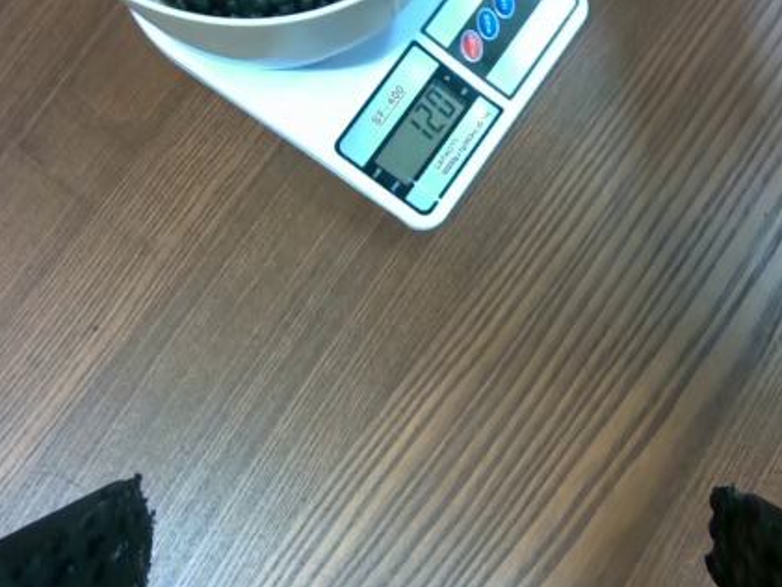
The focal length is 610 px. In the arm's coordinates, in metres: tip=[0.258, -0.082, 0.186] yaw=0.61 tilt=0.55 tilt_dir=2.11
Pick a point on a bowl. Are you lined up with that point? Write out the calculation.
Bowl: pixel (283, 41)
Spot straight below the gripper: (423, 413)
Gap right in the picture: about -0.055 m
Gap up in the picture: about 0.138 m
Picture right, in the arm's axes = (cos(yaw), sin(yaw)) = (cos(0.61), sin(0.61)) = (0.820, 0.573)
Picture up, in the arm's axes = (-sin(yaw), cos(yaw)) = (-0.573, 0.820)
Move = gap right * picture right + gap up * picture up = -0.055 * (0.820, 0.573) + 0.138 * (-0.573, 0.820) = (-0.124, 0.082) m
New position = tip + move = (0.258, -0.082) + (-0.124, 0.082) = (0.134, 0.000) m
Distance to move = sqrt((-0.124)^2 + 0.082^2) = 0.149 m
Lined up (within 0.02 m)? 0.149 >= 0.02, so no
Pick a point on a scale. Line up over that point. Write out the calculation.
Scale: pixel (398, 110)
Spot straight below the gripper: (423, 413)
Gap right in the picture: about -0.015 m
Gap up in the picture: about 0.142 m
Picture right, in the arm's axes = (cos(yaw), sin(yaw)) = (cos(0.61), sin(0.61)) = (0.820, 0.573)
Picture up, in the arm's axes = (-sin(yaw), cos(yaw)) = (-0.573, 0.820)
Move = gap right * picture right + gap up * picture up = -0.015 * (0.820, 0.573) + 0.142 * (-0.573, 0.820) = (-0.094, 0.108) m
New position = tip + move = (0.258, -0.082) + (-0.094, 0.108) = (0.164, 0.026) m
Distance to move = sqrt((-0.094)^2 + 0.108^2) = 0.143 m
Lined up to begin with (within 0.02 m)? 0.143 >= 0.02, so no
